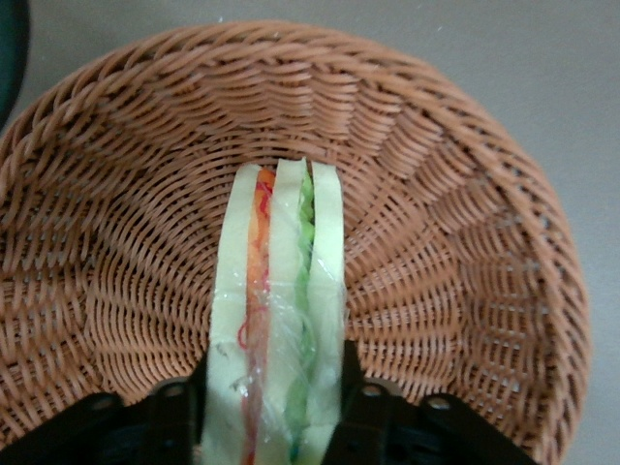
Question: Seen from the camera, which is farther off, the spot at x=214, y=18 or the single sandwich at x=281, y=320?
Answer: That would be the spot at x=214, y=18.

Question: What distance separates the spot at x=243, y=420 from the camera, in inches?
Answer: 4.9 in from the camera.

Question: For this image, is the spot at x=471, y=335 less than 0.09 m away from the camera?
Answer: Nope.

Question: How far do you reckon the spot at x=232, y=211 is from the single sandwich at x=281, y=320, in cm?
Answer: I get 5.2 cm.

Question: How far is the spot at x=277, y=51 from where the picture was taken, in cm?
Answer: 14.2 cm, roughly.

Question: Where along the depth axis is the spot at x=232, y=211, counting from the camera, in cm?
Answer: That's 15.8 cm.

